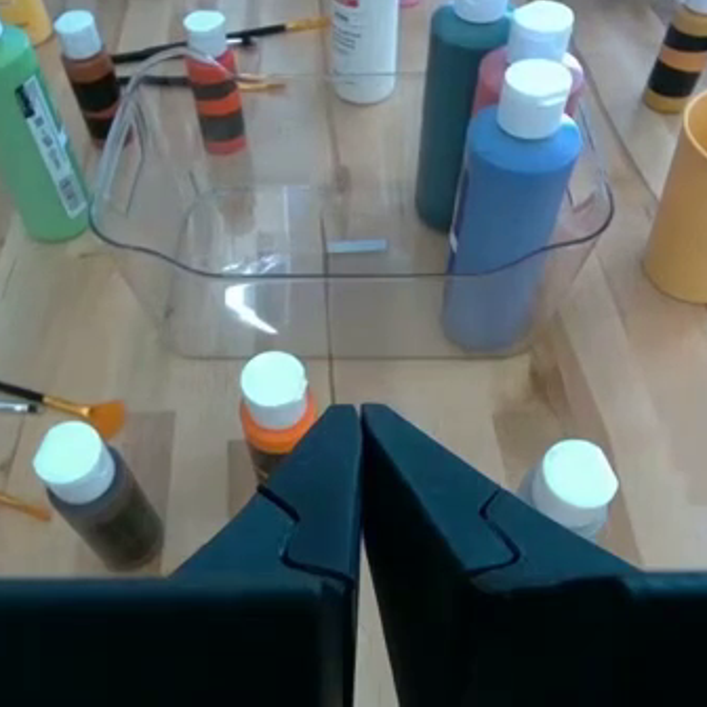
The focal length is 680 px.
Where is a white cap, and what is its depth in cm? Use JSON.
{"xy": [72, 461], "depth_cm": 26.2}
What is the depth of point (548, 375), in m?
0.386
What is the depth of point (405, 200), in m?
0.476
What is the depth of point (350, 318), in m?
0.357
